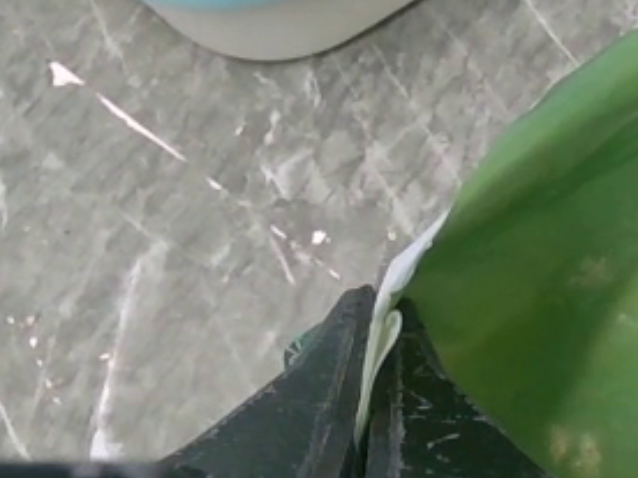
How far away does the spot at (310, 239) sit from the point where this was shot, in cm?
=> That's 39.1 centimeters.
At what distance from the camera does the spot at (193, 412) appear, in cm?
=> It's about 37.2 centimeters away.
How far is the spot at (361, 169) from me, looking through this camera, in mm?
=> 400 millimeters from the camera.
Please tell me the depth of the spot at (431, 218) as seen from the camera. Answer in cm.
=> Roughly 38.3 centimeters.
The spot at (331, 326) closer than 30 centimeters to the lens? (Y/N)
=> Y.
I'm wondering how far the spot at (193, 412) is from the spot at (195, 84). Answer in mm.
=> It comes to 158 millimeters.
